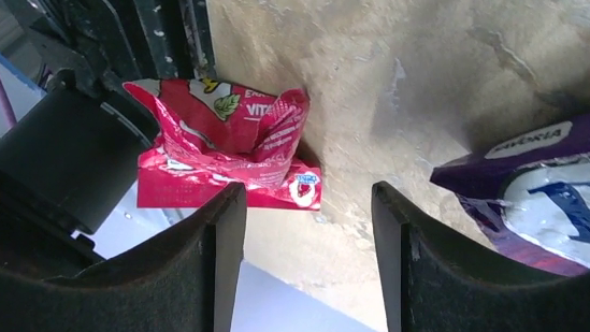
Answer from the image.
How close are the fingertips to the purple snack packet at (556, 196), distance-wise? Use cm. 7.8
